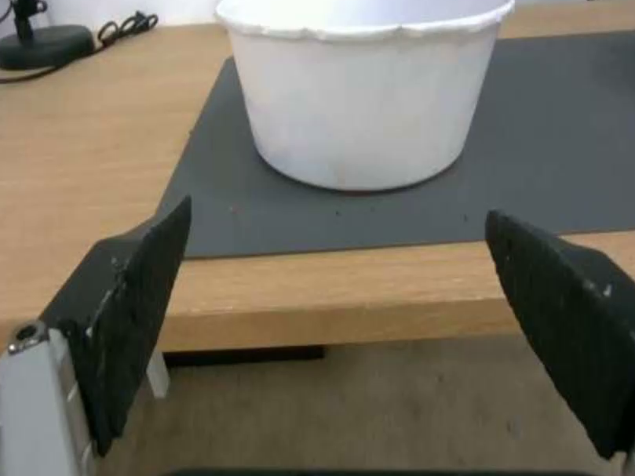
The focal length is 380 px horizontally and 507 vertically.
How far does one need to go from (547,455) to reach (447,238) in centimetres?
93.7

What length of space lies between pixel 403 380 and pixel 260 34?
3.332ft

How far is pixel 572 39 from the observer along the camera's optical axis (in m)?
0.565

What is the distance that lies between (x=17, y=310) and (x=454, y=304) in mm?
259

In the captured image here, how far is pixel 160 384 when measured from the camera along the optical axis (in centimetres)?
111.2

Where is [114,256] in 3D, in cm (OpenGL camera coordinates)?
(-5.0, -0.3, -9.2)

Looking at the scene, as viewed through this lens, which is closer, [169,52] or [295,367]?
[169,52]

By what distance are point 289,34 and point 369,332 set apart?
143 mm

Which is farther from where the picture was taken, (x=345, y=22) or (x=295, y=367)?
(x=295, y=367)

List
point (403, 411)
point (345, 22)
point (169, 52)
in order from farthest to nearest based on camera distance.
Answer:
1. point (403, 411)
2. point (169, 52)
3. point (345, 22)

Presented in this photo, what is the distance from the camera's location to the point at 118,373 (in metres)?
0.085

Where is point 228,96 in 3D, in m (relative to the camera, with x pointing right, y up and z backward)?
(-0.105, 0.126, -0.445)

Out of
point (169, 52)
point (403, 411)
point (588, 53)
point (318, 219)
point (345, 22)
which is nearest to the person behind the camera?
point (318, 219)

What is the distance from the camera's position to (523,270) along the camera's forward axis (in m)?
0.105

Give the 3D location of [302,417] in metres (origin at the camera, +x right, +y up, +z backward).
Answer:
(-0.041, -0.370, -1.057)

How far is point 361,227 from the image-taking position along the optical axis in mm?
263

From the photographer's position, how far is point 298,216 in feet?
0.897

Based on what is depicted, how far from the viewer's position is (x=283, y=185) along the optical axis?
0.301 meters

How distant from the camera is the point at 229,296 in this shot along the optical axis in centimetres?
22.7

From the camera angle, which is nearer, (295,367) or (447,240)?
(447,240)

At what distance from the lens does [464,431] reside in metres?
1.004

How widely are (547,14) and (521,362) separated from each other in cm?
77.5
